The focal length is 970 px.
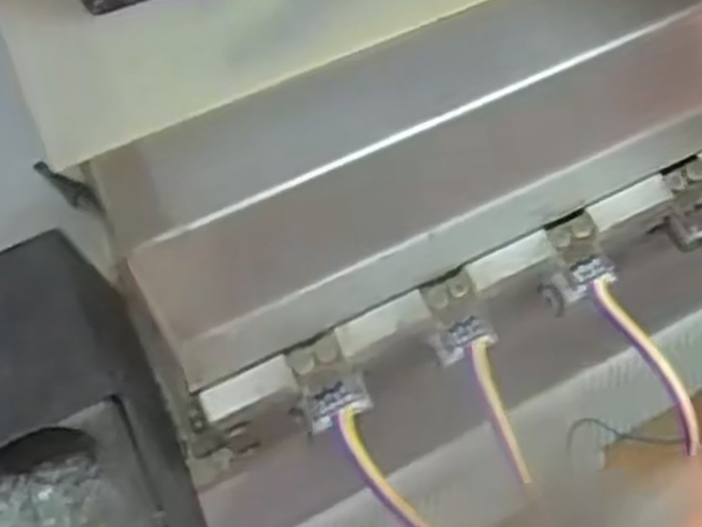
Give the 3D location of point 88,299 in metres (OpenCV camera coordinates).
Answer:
(-0.079, 0.010, 0.313)

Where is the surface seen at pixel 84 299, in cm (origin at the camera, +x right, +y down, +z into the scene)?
(-8.0, 1.0, 31.1)

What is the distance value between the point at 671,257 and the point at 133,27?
30.4 cm

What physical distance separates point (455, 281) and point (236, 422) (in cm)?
7.8

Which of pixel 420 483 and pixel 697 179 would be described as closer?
pixel 697 179

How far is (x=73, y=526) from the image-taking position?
0.334 meters

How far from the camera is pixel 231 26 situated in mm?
319

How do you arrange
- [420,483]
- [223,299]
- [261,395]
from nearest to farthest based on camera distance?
[261,395] → [223,299] → [420,483]

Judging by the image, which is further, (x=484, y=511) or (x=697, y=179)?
(x=484, y=511)

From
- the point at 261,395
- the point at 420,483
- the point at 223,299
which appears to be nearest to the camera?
the point at 261,395

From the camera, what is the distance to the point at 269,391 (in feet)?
0.969

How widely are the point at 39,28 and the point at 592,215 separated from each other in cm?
18.5

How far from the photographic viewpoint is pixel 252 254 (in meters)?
0.418

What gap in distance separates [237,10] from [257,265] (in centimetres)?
12.9

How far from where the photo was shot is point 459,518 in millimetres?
445

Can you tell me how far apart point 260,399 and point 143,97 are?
0.099m

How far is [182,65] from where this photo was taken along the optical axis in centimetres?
31.3

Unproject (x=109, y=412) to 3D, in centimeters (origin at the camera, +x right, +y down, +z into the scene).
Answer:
(-6.7, 4.1, 29.2)

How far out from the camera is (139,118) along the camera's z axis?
0.999 feet

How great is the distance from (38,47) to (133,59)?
0.095 ft

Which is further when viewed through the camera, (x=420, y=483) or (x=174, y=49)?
(x=420, y=483)

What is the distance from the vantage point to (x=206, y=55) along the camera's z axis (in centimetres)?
31.5

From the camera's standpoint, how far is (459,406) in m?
0.533
